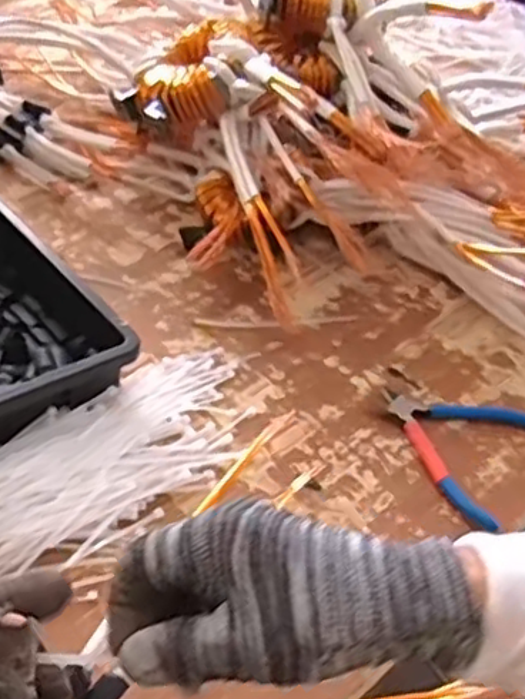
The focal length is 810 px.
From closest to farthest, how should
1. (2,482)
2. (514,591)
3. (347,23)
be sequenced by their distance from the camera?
1. (514,591)
2. (2,482)
3. (347,23)

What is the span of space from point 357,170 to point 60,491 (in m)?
0.382

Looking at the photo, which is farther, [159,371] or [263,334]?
[263,334]

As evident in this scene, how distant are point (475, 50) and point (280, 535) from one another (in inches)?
44.27

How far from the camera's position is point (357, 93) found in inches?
31.31

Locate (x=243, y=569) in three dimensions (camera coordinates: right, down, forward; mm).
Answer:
(-7, 81, 288)

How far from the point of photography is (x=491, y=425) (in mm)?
679

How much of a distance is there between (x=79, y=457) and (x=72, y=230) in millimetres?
325

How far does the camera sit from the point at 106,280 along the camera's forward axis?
0.756m

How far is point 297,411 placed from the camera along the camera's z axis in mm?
665

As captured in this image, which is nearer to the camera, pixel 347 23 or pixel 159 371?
pixel 159 371

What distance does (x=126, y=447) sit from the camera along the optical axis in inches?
22.94

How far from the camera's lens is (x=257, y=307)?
762 millimetres

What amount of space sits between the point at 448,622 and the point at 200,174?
2.166 feet

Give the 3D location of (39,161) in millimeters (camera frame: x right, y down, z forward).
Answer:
(-239, -194, 868)

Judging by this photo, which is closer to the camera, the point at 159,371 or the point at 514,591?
the point at 514,591

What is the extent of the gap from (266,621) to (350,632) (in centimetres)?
2.9

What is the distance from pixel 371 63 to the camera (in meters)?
0.832

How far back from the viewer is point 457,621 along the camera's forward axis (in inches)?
11.00

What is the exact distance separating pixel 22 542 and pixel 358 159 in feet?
1.424

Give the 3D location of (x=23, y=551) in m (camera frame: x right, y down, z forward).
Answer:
(-0.157, 0.133, 0.505)

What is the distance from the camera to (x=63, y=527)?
524mm

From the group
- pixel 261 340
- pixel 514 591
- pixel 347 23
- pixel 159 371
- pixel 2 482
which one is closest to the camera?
pixel 514 591
